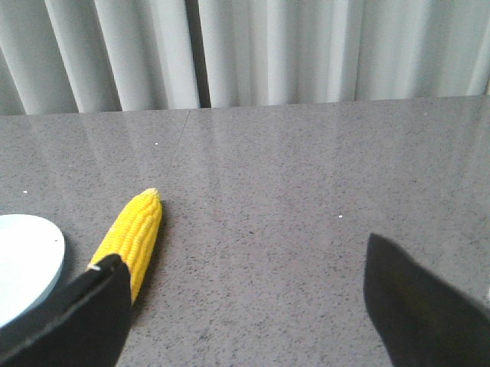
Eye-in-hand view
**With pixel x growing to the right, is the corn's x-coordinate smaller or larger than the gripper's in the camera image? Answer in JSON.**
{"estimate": "smaller"}

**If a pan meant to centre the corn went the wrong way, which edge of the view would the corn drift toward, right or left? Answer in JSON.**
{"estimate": "left"}

